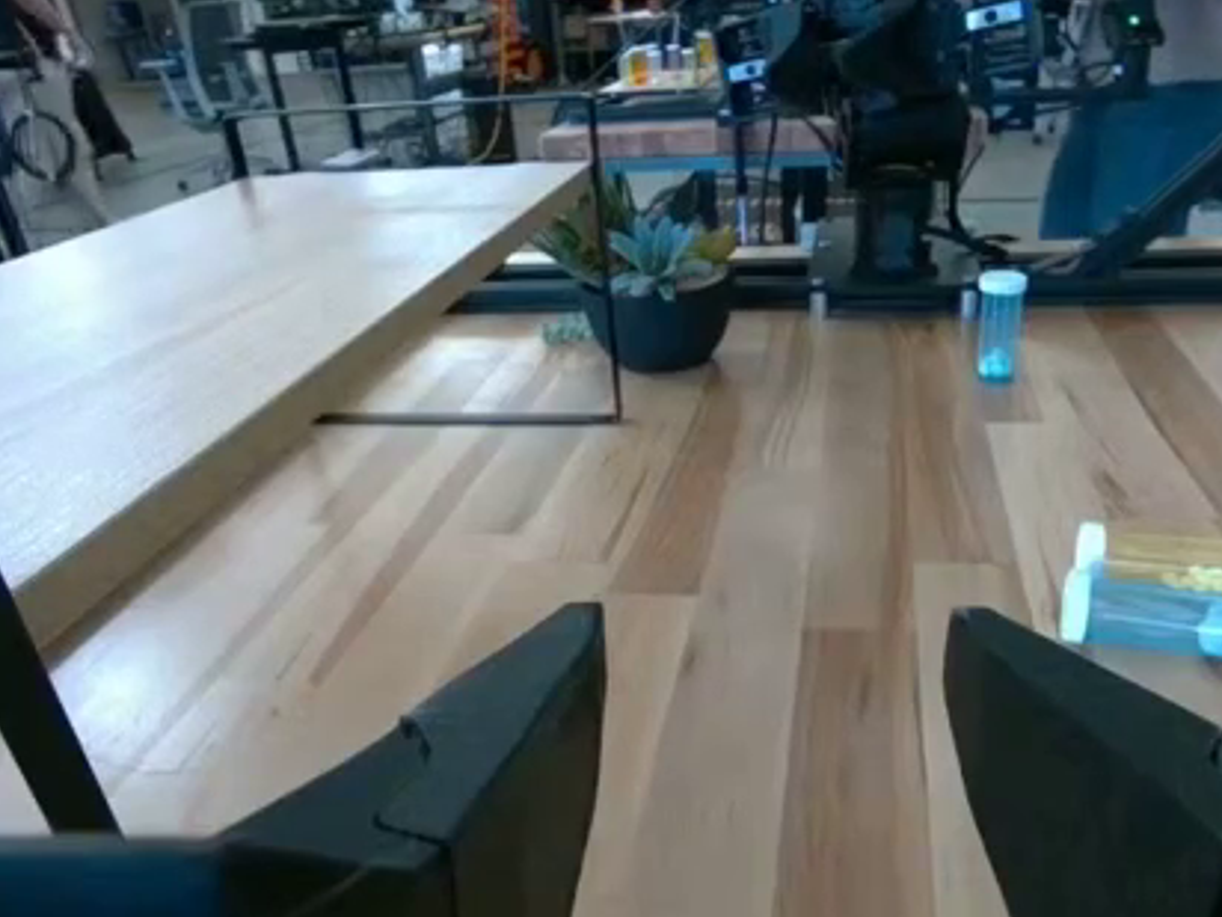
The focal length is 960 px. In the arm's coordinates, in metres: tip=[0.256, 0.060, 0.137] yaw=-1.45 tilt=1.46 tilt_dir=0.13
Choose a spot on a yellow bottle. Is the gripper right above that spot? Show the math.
Yellow bottle: pixel (1211, 565)
Spot straight below the gripper: below the picture
Offset right in the picture ≈ 0.175 m
Offset up in the picture ≈ 0.232 m
Picture right, in the arm's axes = (cos(yaw), sin(yaw)) = (cos(-1.45), sin(-1.45)) = (0.121, -0.993)
Picture up, in the arm's axes = (-sin(yaw), cos(yaw)) = (0.993, 0.121)
Move = offset right × picture right + offset up × picture up = 0.175 × (0.121, -0.993) + 0.232 × (0.993, 0.121) = (0.252, -0.146) m
New position = tip + move = (0.256, 0.060) + (0.252, -0.146) = (0.508, -0.086) m
Length of the move = √(0.252² + (-0.146)²) = 0.291 m
Lined up (within 0.02 m)? 0.291 ≥ 0.02, so no
